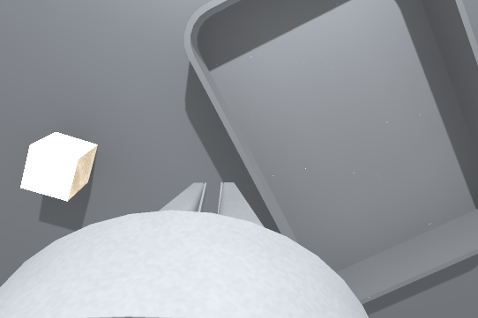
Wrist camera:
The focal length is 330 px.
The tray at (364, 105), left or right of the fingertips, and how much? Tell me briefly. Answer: From here, 0.087m to the right.
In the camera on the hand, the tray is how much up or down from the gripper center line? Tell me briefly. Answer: 0.023m up in the tool frame.
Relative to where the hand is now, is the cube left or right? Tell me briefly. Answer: Going by the photo, left.
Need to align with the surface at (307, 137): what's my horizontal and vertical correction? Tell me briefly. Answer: 0.053m to the right and 0.003m up in the tool frame.
